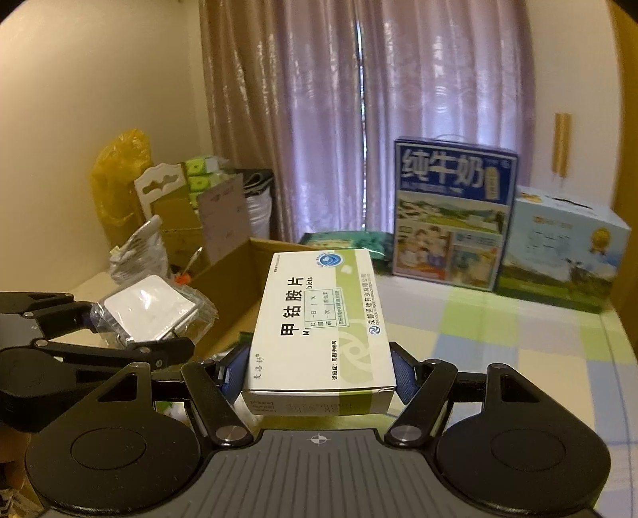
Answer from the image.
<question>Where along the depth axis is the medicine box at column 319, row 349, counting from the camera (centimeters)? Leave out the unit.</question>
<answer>13.1</answer>
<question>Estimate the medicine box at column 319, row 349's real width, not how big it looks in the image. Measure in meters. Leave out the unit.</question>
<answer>0.063</answer>
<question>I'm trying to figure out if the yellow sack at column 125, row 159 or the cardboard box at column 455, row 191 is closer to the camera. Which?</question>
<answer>cardboard box</answer>
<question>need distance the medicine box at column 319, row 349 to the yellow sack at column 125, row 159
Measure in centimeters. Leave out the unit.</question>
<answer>148.3</answer>
